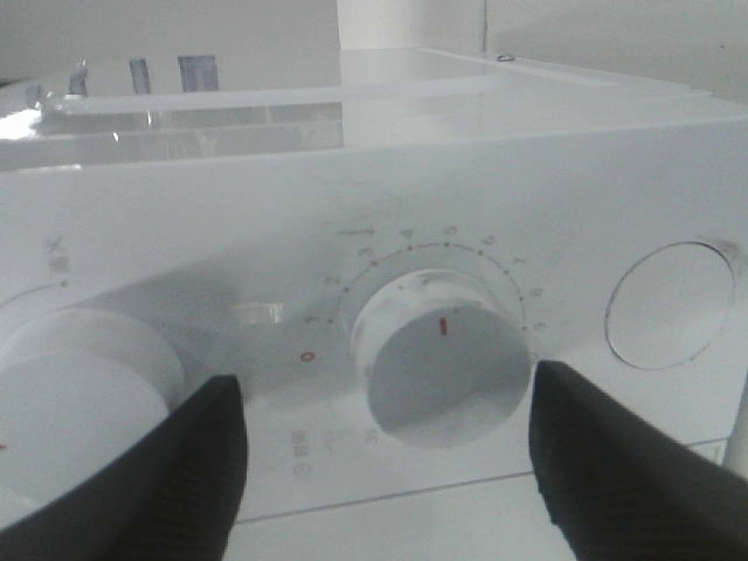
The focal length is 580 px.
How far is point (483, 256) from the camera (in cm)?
13.1
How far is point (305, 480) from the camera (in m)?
0.149
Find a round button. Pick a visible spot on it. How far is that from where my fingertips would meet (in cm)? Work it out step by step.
Where the fingertips would meet: at (374, 410), depth ≈ 12.0 cm
Round button: at (671, 305), depth ≈ 14.5 cm
Forward = object depth − fingertip depth = 14.5 − 12.0 = 2.5 cm
Right of the fingertips ≈ 7.3 cm
Down from the fingertips ≈ -2.0 cm
Straight-line distance = √(forward² + right² + down²) = √(2.5² + 7.3² + (-2.0)²) = 8.0 cm
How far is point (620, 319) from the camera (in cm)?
14.4
